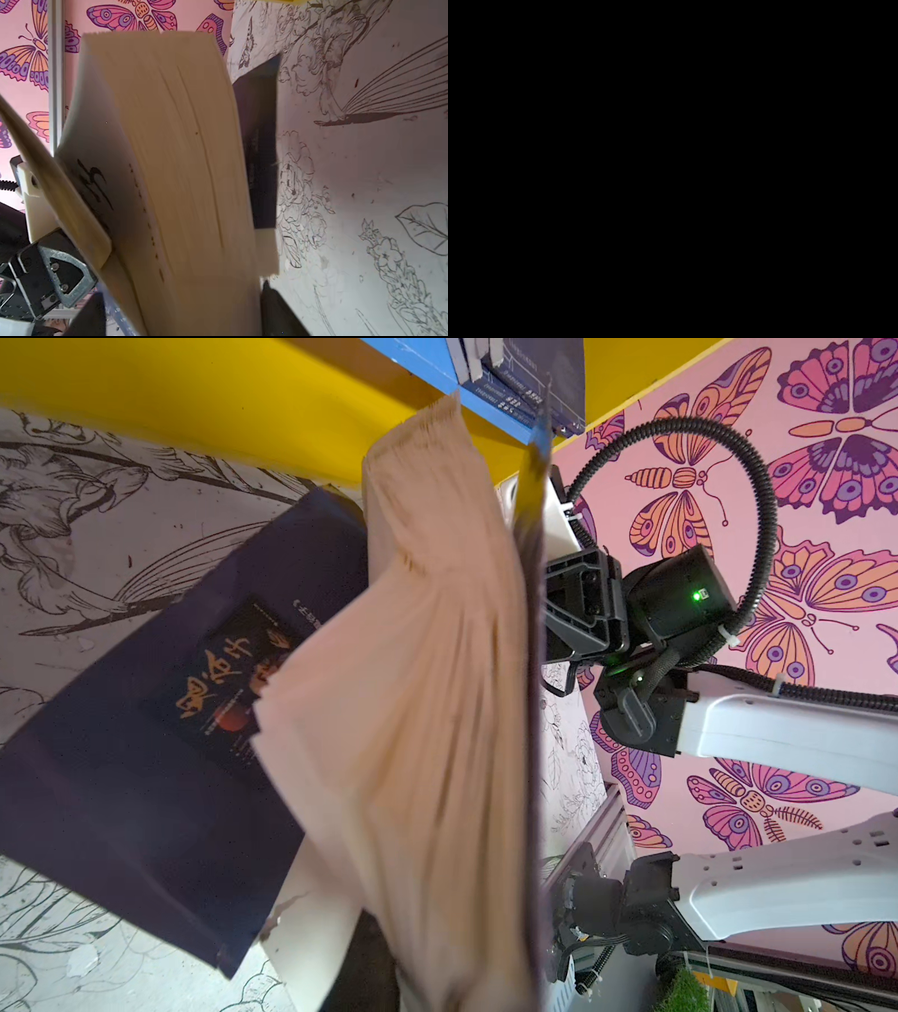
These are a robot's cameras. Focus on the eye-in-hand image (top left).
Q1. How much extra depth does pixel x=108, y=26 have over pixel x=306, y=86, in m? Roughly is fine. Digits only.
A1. 0.31

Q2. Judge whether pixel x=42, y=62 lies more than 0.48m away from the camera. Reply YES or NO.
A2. YES

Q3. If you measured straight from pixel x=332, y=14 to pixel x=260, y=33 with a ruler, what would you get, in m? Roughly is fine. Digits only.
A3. 0.19

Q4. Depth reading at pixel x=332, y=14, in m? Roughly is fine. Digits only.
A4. 0.27

